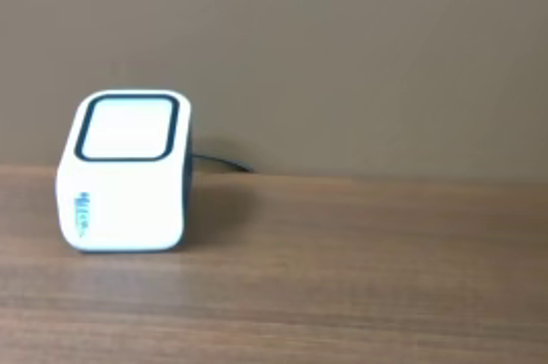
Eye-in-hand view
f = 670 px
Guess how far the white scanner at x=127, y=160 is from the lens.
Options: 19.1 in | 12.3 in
19.1 in

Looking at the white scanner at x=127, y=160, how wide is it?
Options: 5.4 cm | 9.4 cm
9.4 cm

